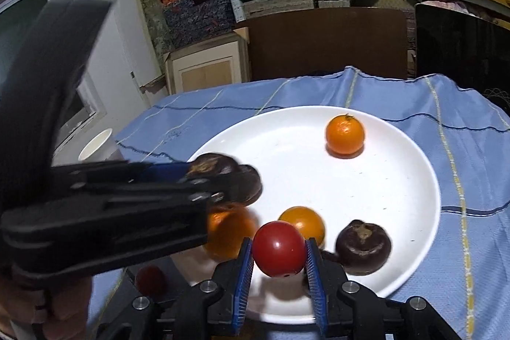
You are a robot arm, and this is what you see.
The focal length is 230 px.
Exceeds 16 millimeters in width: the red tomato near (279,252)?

yes

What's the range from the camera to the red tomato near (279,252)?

102 millimeters

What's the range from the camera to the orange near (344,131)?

226 millimeters

